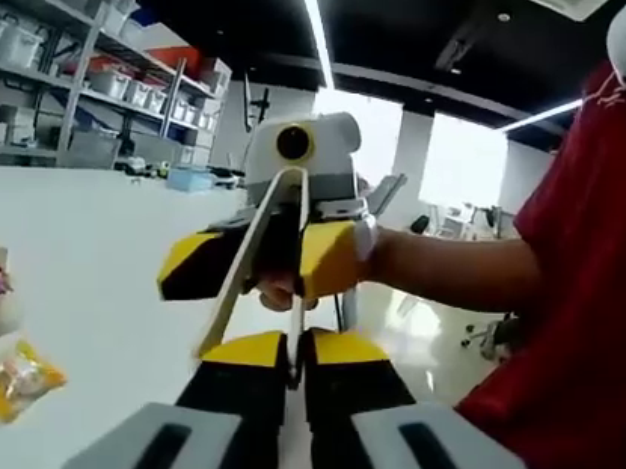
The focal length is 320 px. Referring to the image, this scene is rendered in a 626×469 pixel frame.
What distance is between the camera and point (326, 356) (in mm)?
94

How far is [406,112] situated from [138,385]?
5.65 metres

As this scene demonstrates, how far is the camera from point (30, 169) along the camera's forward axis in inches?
32.37

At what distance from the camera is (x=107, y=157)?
2.18m

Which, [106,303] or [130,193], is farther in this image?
[130,193]

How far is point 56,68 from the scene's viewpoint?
182.1 cm

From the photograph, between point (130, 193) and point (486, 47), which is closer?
point (130, 193)

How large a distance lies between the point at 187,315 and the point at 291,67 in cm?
557.0

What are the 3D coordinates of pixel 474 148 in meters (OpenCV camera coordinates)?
(2.860, -1.411, 4.944)

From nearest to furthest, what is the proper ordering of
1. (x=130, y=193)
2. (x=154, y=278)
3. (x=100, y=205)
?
1. (x=154, y=278)
2. (x=100, y=205)
3. (x=130, y=193)

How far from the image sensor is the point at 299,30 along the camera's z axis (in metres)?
3.63

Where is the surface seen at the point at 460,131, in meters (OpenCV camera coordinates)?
(2.628, -1.711, 4.966)

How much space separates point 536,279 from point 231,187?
1721mm

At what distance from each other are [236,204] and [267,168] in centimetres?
113.2

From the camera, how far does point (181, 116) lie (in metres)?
3.72

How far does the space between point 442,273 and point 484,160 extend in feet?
18.33

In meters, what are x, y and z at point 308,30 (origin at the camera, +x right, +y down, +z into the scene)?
(-0.027, -2.664, 3.591)

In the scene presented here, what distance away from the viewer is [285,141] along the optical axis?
8.31 inches

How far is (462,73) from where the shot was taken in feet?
12.54

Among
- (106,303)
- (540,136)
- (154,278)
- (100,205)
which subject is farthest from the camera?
(540,136)

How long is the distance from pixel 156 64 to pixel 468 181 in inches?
197.03

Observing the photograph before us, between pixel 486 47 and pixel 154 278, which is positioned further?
pixel 486 47

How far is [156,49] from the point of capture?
3.15 meters
